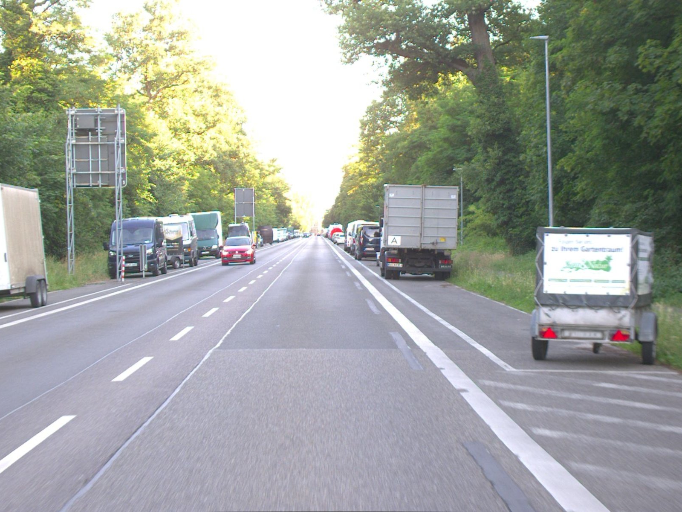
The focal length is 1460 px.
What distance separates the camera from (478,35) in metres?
71.0

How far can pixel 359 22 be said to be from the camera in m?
69.9

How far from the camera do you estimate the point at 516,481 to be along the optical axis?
368 inches

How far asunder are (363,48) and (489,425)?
57516 millimetres

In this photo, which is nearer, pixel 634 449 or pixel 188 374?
pixel 634 449

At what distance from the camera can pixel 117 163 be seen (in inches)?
2143

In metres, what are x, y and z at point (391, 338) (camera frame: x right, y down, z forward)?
(0.74, 1.19, 21.34)

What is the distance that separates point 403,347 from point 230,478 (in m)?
10.6

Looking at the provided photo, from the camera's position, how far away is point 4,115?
57.0 meters

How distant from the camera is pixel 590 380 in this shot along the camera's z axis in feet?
52.2

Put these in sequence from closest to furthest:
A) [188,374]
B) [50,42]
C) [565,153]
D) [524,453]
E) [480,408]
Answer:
[524,453], [480,408], [188,374], [565,153], [50,42]

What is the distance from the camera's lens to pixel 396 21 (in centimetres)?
6699

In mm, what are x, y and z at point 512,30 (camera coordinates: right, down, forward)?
(8518, -11141, 72753)

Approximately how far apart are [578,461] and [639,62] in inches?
1041

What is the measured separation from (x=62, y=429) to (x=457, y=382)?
16.5 ft

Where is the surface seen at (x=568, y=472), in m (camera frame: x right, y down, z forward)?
(1.51, 1.43, 9.72)

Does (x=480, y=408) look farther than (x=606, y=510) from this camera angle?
Yes

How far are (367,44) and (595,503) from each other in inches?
2386

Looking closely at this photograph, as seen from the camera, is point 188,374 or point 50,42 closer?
point 188,374

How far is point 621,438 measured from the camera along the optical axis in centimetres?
1140

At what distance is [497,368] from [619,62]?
19.7m

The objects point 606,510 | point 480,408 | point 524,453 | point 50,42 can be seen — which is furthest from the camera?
point 50,42

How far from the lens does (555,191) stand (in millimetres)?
57725
